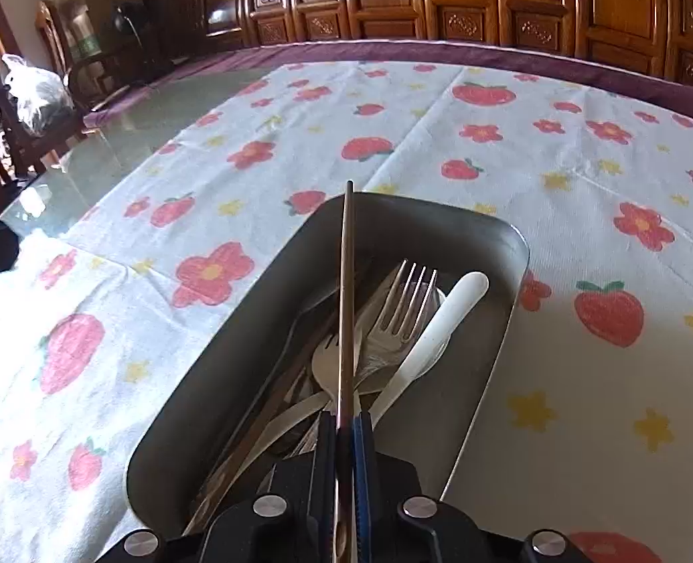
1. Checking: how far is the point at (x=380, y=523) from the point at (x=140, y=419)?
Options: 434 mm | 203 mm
203 mm
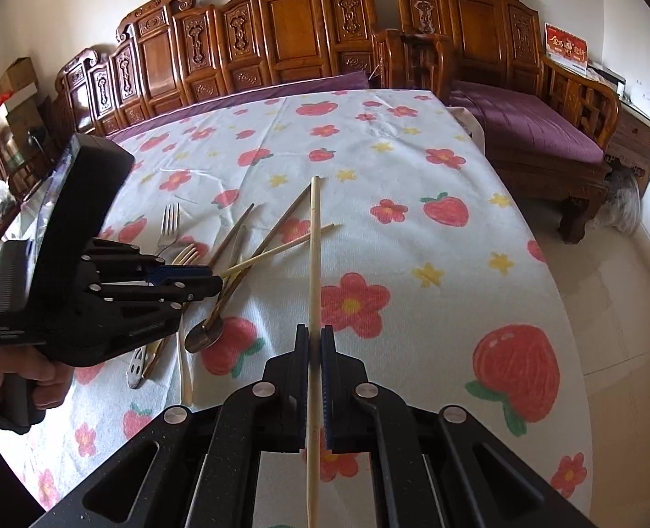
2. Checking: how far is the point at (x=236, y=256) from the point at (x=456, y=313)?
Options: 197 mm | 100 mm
197 mm
